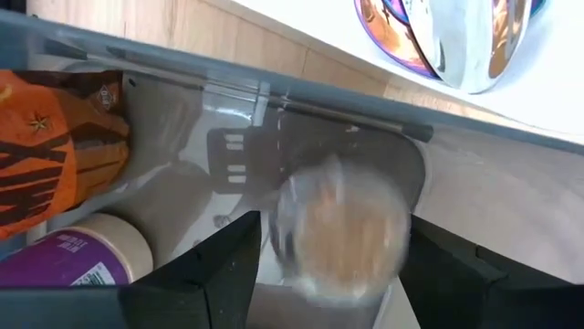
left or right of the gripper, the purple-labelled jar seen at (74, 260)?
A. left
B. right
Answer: A
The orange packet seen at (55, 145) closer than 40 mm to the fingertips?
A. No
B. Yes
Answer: A
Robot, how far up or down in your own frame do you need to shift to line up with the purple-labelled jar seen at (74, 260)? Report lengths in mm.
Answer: down: 14 mm
